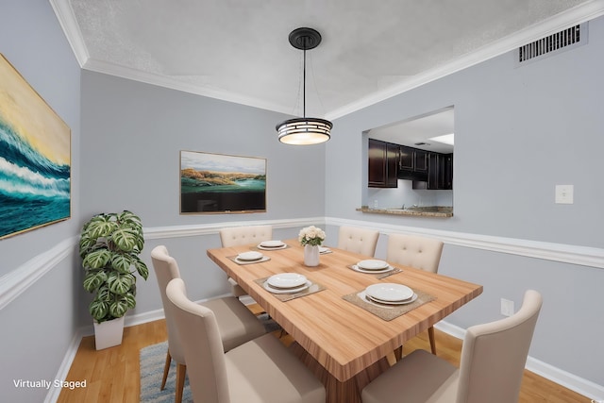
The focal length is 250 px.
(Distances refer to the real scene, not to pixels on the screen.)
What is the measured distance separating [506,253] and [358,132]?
2172mm

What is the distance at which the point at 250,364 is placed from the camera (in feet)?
3.93

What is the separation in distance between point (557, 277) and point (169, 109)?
3.79 m

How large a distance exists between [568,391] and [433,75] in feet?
9.04

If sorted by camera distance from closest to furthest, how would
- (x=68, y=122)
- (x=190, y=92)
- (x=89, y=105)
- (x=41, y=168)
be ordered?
(x=41, y=168) < (x=68, y=122) < (x=89, y=105) < (x=190, y=92)

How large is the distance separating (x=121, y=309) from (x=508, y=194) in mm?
3373

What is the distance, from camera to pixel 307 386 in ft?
3.54

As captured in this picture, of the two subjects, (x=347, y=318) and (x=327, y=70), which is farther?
(x=327, y=70)

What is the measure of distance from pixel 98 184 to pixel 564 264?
12.8 feet

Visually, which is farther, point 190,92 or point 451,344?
point 190,92

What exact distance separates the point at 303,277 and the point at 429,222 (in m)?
1.83

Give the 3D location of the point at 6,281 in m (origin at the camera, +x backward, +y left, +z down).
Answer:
(-1.05, 1.23, 0.33)

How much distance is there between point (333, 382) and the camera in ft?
4.49

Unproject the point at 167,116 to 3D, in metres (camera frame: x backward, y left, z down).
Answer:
(-2.79, 1.48, -0.93)

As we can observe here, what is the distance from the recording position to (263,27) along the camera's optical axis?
192 centimetres

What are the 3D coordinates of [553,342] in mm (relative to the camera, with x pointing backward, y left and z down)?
(-1865, -1845, 1032)

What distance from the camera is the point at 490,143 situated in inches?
87.0

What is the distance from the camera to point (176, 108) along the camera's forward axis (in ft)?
9.31

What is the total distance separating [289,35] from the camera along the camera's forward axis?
6.58 ft

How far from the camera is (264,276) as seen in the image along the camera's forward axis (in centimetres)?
163

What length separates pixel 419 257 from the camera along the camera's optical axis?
80.6 inches

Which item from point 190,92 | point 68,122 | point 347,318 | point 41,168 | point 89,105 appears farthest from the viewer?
point 190,92
